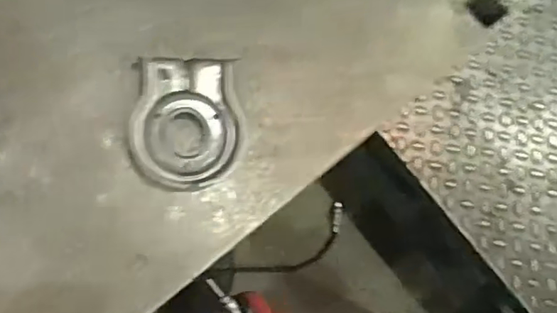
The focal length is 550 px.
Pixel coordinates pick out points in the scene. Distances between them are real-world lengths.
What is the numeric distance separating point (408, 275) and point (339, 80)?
957 millimetres

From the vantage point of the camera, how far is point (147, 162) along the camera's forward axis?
489mm

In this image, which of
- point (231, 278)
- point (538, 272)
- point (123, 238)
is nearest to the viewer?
point (123, 238)

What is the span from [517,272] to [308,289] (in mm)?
455

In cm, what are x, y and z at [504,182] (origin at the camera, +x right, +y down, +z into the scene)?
(40.6, 4.9, 111.5)

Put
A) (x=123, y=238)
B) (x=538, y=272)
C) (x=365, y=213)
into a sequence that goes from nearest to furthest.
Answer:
(x=123, y=238) → (x=538, y=272) → (x=365, y=213)

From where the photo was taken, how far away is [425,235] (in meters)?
1.351

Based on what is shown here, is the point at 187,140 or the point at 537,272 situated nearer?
the point at 187,140

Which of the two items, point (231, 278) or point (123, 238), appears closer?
point (123, 238)

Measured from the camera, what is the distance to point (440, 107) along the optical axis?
1096mm

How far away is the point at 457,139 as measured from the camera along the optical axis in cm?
110.0

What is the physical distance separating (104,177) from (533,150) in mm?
933

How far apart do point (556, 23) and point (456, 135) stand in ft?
1.007

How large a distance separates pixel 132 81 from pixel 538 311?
0.920 m

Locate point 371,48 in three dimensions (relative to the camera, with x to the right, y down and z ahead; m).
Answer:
(0.089, -0.110, 0.582)

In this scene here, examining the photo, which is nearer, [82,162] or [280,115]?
[82,162]

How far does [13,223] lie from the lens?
45.7 cm

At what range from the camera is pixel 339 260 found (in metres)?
1.352

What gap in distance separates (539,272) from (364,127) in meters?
0.709

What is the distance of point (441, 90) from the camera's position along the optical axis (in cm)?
110.7

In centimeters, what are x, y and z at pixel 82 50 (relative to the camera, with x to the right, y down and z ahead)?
(-18.8, -10.2, 49.9)

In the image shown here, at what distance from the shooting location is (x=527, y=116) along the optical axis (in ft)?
3.810

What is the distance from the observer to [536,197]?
1152 millimetres
